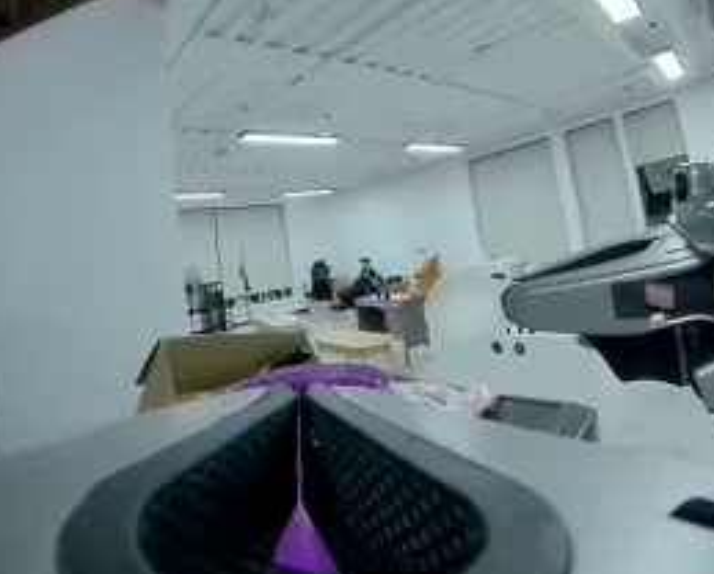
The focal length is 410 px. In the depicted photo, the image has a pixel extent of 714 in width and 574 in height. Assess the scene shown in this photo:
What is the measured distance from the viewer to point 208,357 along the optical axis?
4.068 ft

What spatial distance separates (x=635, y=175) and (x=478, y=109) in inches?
97.40

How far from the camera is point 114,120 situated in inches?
56.60

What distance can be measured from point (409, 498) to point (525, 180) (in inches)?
241.74

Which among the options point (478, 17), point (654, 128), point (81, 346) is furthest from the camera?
point (654, 128)

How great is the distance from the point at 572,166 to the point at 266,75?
171.08 inches

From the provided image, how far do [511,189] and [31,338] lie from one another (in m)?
5.76

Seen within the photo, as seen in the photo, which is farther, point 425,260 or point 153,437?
point 425,260

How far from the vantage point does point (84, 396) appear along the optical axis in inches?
58.02

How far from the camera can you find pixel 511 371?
3013mm

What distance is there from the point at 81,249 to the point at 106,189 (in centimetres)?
26.9

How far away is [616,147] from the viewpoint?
16.485 feet

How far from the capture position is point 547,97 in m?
4.54

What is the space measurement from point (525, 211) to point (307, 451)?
6127 millimetres

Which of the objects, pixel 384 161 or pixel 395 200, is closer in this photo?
pixel 384 161

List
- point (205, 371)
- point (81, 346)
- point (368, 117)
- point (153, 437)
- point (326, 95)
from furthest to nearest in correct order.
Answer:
1. point (368, 117)
2. point (326, 95)
3. point (81, 346)
4. point (205, 371)
5. point (153, 437)

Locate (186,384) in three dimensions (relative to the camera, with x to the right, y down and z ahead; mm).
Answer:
(-493, 306, 1195)

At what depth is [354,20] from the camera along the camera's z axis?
241.9 cm

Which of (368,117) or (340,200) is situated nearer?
(368,117)

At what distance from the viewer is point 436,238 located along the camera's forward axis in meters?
5.97

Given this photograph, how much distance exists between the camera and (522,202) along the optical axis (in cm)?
567.0

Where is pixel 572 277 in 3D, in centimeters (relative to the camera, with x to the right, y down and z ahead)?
(11.7, -0.2, 22.4)

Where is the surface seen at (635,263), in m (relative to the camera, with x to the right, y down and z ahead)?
(0.144, -0.006, 0.203)
